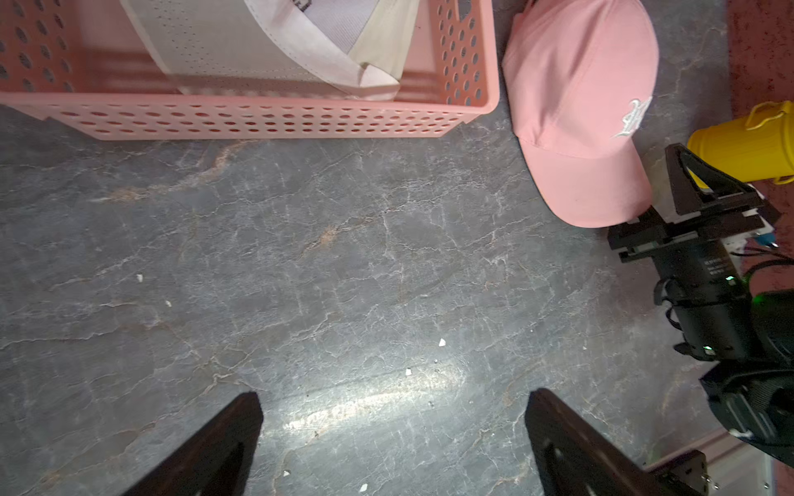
Prompt: In the approach direction, what's the distance between the fingertips and the pink basket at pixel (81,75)? Measure in cm.
Response: 18.7 cm

Prompt: So is the cap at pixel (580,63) left of the fingers, or right of them?
Response: right

Prompt: Homework: in the wrist camera image, how far above or below the gripper axis is the cap? Measure in cm.
Response: up 11.5 cm

Prompt: For alignment with the pink basket, is a rightward move of the end effector required?
Response: nope

Prompt: For the pink basket, give the up-or-down offset from the gripper's boresight in the wrist image. Measure in cm.
Response: up 10.2 cm

Prompt: Along the approach axis only, how far from the fingertips to the cap? Measure in cm.
Response: 26.3 cm

